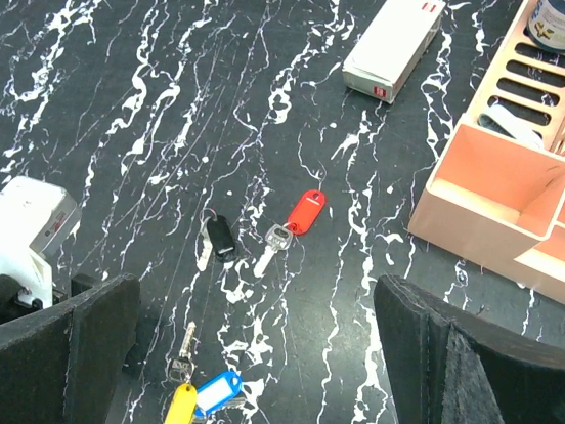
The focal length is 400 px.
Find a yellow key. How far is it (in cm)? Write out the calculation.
Position in the image: (185, 398)
Opposite edges: (168, 410), (192, 418)
Span in pixels = √((192 - 168)² + (418 - 410)²) = 25 px
Actual span ≈ 2.2 cm
Distance from the camera = focal length × actual span / span in pixels = 400 × 2.2 / 25 = 35.2 cm
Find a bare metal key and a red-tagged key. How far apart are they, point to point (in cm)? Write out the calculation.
Bare metal key: at (278, 238), depth ≈ 37.7 cm
Red-tagged key: at (310, 206), depth ≈ 38.1 cm
Difference in the image plane ≈ 4.2 cm
Depth difference = 38.1 - 37.7 = 0.4 cm
Distance = √(difference in the image plane² + depth difference²) = √(4.2² + 0.4²) = 4.2 cm
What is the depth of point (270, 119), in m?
0.423
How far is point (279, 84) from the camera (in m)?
0.436
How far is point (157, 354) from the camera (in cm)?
36.0
